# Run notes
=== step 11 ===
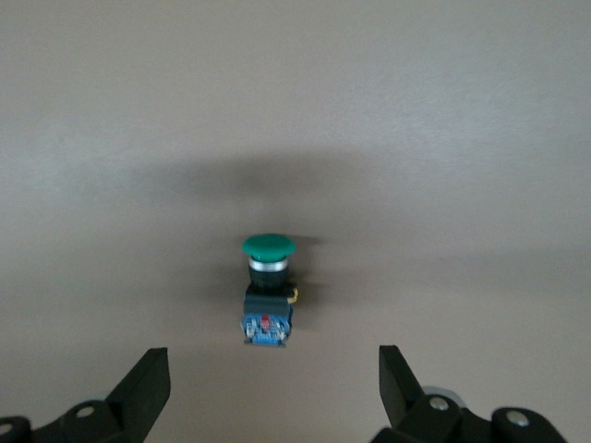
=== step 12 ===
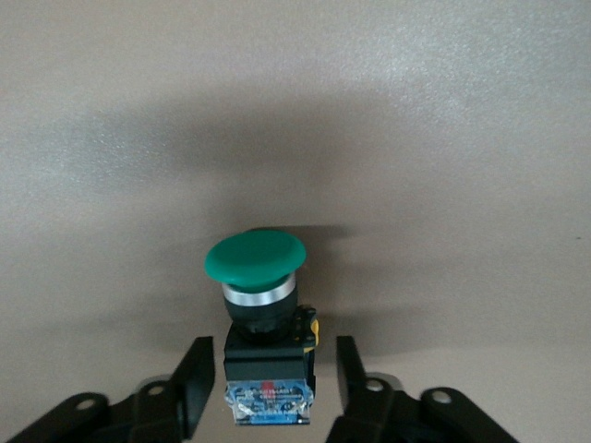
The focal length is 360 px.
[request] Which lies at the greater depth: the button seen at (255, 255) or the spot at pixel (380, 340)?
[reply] Probably the spot at pixel (380, 340).
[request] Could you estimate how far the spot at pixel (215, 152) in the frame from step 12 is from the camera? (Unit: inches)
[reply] 6.0 inches.
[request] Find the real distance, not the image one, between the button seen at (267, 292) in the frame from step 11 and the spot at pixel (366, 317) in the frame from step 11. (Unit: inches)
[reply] My estimate is 3.3 inches.
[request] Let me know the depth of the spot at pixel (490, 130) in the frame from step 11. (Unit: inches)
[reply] The depth is 9.8 inches.
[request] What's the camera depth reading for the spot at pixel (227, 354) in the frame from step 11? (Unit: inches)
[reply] About 12.4 inches from the camera.
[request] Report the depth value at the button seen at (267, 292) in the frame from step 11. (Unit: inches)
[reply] It's about 10.7 inches away.
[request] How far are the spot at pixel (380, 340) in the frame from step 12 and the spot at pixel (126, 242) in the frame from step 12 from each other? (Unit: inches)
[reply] Somewhere around 5.1 inches.
